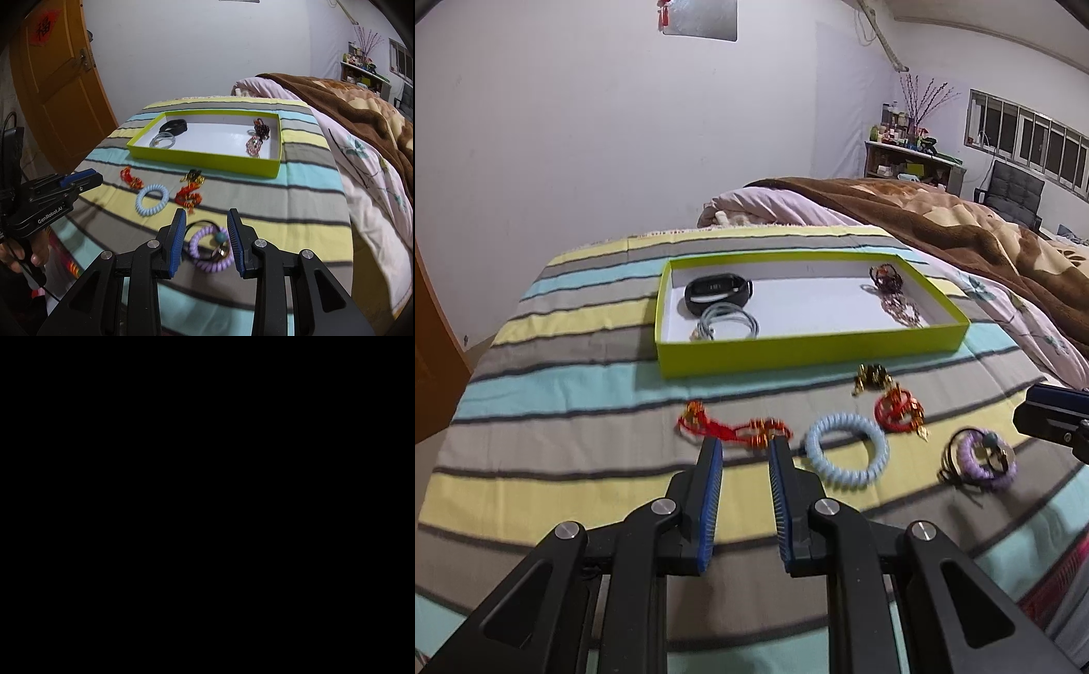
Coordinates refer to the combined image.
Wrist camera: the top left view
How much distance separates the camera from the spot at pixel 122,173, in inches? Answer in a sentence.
The spot at pixel 122,173 sits 10.6 in from the camera.

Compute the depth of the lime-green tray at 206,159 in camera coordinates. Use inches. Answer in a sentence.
The lime-green tray at 206,159 has a depth from the camera of 9.1 in.

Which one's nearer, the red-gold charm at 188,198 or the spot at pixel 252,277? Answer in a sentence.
Of the red-gold charm at 188,198 and the spot at pixel 252,277, the camera is closer to the spot at pixel 252,277.

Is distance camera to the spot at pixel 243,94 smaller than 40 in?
Yep

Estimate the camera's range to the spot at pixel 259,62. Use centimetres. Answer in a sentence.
Relative to the camera, the spot at pixel 259,62 sits at a depth of 113.9 cm.

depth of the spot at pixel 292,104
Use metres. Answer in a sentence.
The range from the camera to the spot at pixel 292,104 is 0.384 m.

